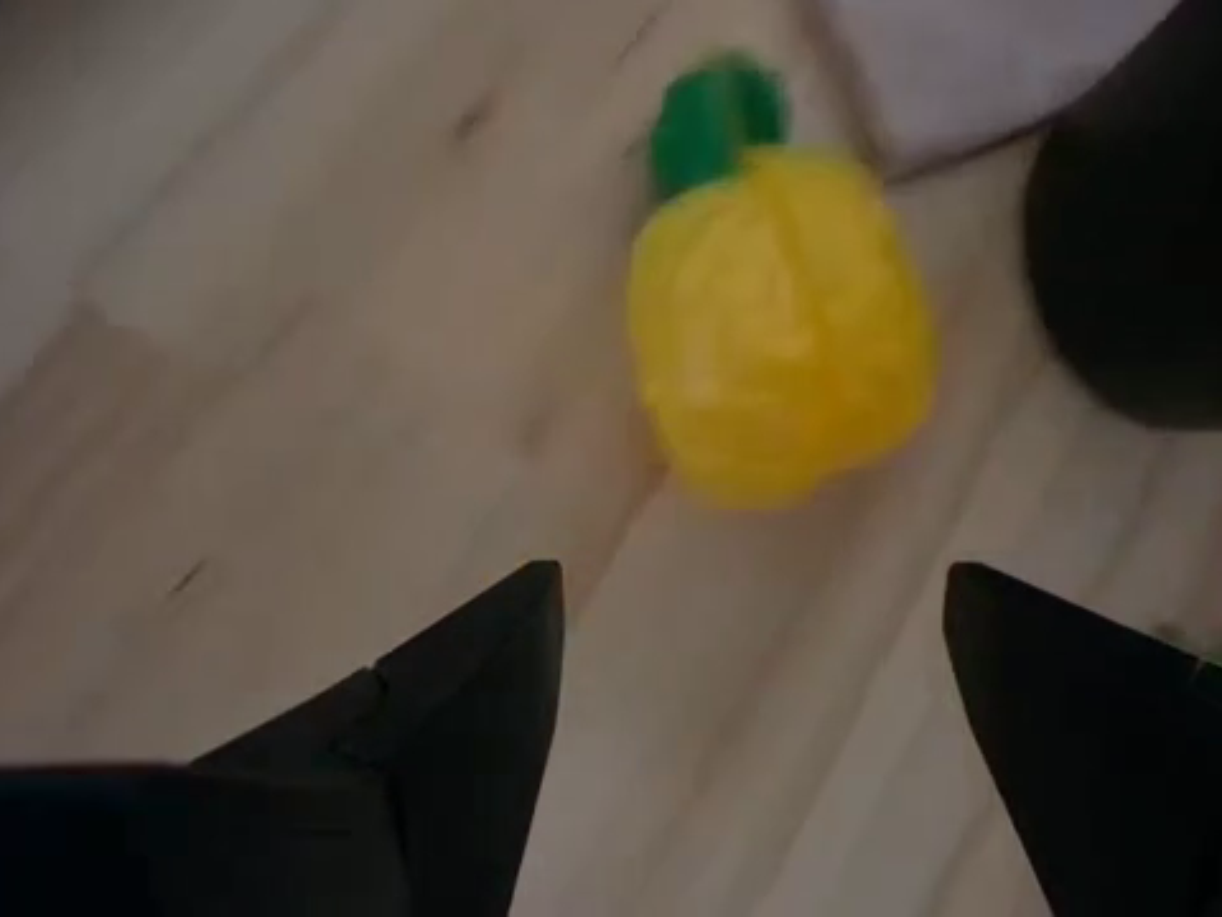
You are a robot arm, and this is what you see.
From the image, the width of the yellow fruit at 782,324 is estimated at 43 mm.
